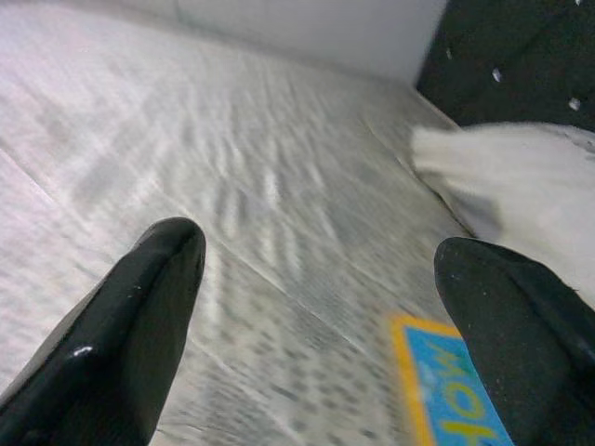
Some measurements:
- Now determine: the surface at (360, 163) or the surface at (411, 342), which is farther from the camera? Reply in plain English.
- The surface at (360, 163), by depth.
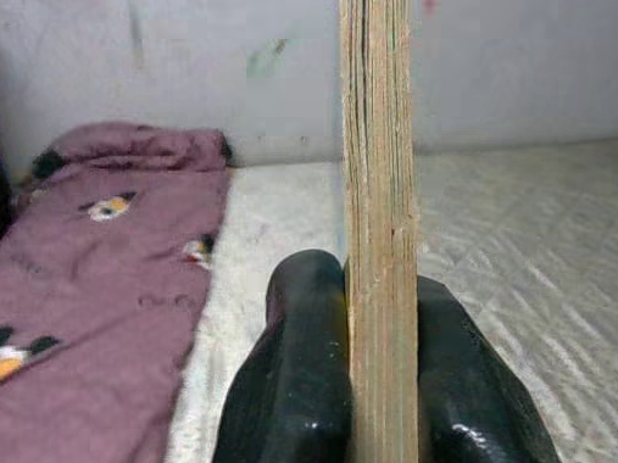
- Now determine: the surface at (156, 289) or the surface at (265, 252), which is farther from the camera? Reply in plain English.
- The surface at (265, 252), by depth.
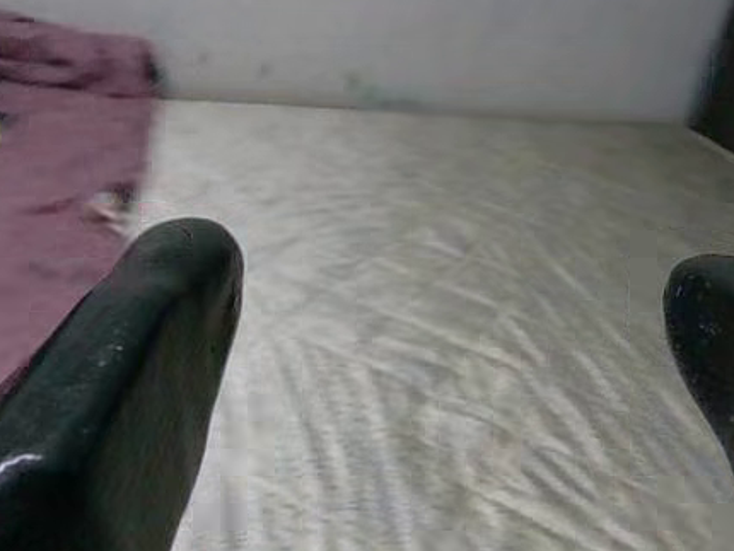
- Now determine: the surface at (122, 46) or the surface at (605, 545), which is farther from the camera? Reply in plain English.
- The surface at (122, 46), by depth.
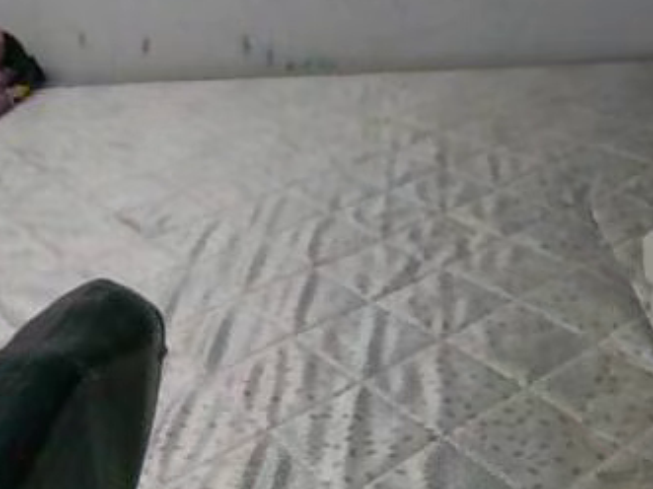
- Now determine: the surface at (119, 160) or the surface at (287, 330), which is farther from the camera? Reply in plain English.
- The surface at (119, 160), by depth.
